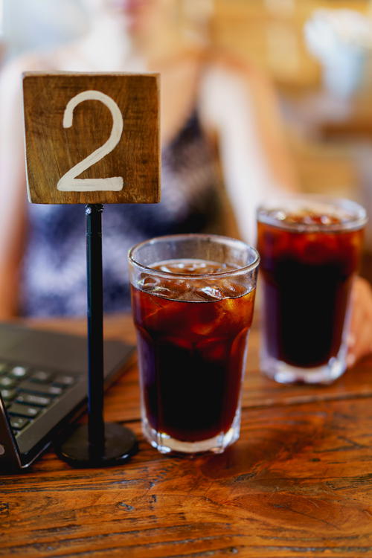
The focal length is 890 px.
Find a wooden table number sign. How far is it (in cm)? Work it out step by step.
Location: (91, 173)
Endpoints: (88, 75), (97, 465)
Size in the image = sqrt((97 - 88)**2 + (465 - 75)**2) = 390 px
True size ~ 22.9 cm
Depth = focal length * true size / size in the image = 890 * 22.9 / 390 = 52.3 cm
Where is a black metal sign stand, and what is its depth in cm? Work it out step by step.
Location: (97, 431)
Endpoints: (92, 204), (97, 465)
Size in the image = sqrt((97 - 92)**2 + (465 - 204)**2) = 261 px
True size ~ 16.8 cm
Depth = focal length * true size / size in the image = 890 * 16.8 / 261 = 57.3 cm
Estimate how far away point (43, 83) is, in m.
0.512
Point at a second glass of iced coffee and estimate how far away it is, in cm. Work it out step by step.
Location: (308, 285)
Endpoints: (300, 382), (314, 196)
Size in the image = sqrt((314 - 300)**2 + (382 - 196)**2) = 187 px
True size ~ 14.3 cm
Depth = focal length * true size / size in the image = 890 * 14.3 / 187 = 68.1 cm
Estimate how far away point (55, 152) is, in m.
0.523
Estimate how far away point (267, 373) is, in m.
0.699
